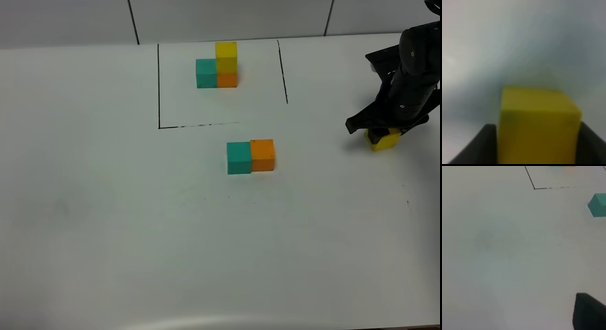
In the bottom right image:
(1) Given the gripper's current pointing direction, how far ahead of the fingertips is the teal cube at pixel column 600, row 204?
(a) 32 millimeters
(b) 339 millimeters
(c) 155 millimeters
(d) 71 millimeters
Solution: b
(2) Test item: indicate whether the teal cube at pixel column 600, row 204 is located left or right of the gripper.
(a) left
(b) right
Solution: b
